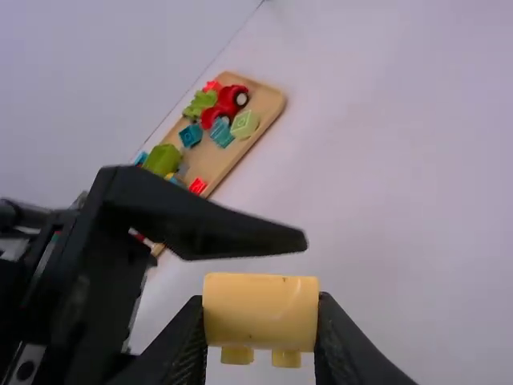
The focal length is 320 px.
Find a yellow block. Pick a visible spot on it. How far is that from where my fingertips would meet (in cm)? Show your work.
Where the fingertips would meet: pixel (259, 311), depth ≈ 9.5 cm
Yellow block: pixel (260, 308), depth ≈ 8.5 cm
Forward = object depth - fingertip depth = 8.5 - 9.5 = -1.0 cm
Right of the fingertips ≈ 0.0 cm
Down from the fingertips ≈ -0.5 cm
Straight-line distance = √(forward² + right² + down²) = √((-1.0)² + 0.0² + (-0.5)²) = 1.1 cm
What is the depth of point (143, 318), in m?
0.41
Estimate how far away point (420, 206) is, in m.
0.25
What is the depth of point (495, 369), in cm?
17.9
